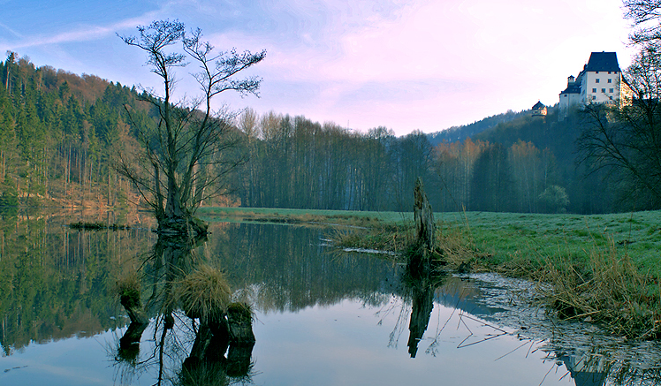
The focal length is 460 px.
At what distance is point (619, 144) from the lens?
95.4 feet

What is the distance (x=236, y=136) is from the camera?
172ft

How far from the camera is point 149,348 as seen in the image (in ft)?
15.7

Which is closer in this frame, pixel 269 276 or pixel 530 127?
pixel 269 276

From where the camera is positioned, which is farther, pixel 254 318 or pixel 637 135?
pixel 637 135

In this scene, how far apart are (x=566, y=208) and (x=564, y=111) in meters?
28.5

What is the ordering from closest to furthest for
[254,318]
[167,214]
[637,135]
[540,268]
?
[254,318] < [540,268] < [167,214] < [637,135]

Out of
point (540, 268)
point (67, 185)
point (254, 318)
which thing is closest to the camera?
point (254, 318)

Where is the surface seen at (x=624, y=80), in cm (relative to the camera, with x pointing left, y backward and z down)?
(-1606, -2627, -613)

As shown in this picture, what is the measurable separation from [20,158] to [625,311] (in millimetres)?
68346

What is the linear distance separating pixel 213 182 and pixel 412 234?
873cm

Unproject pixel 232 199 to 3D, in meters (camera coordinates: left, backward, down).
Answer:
(12.92, -59.57, 0.83)

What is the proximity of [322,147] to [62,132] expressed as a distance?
4224 centimetres

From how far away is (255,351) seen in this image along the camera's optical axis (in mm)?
5012

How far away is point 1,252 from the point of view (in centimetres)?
1193

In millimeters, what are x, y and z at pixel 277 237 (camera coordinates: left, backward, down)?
(2543, -21351, 2082)

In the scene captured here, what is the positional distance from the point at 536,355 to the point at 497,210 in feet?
191

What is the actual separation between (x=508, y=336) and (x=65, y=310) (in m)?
6.02

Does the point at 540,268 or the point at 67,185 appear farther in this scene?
the point at 67,185

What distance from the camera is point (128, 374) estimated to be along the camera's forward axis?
4.12 meters

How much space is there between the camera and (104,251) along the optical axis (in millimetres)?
13344

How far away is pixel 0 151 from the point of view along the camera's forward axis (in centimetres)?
5385

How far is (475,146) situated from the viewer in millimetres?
72052
